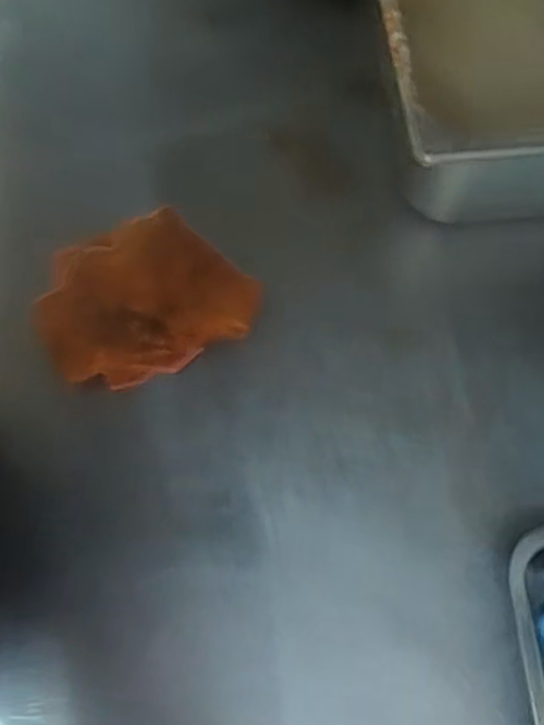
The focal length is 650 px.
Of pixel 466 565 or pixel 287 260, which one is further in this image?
pixel 287 260

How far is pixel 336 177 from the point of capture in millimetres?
692

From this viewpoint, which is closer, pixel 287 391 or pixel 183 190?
pixel 287 391

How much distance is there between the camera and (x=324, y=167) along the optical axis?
0.692 meters

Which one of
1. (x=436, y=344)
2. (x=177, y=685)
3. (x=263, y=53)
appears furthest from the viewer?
(x=263, y=53)

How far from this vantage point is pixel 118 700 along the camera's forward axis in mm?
508

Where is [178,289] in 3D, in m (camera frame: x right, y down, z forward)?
(-0.084, -0.066, 0.596)

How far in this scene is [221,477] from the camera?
0.572 metres

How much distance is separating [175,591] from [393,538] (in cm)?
18.6

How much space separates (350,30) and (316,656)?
0.619m

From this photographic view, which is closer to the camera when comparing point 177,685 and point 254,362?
point 177,685

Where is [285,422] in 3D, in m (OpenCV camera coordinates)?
(0.012, 0.054, 0.584)

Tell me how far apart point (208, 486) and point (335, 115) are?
393 millimetres

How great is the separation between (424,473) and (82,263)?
1.197 ft

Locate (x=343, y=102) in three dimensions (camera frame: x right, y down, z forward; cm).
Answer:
(7.4, -26.7, 67.1)

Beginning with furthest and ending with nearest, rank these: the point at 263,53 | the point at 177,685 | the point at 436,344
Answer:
the point at 263,53
the point at 436,344
the point at 177,685

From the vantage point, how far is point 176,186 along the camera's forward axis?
0.727m

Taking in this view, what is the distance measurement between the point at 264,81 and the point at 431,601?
533 millimetres

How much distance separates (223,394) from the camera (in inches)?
23.32

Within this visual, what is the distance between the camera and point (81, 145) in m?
0.720

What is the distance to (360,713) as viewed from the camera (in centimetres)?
49.8

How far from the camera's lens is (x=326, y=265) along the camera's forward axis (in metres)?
0.728

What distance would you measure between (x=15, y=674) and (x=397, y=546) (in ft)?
1.046
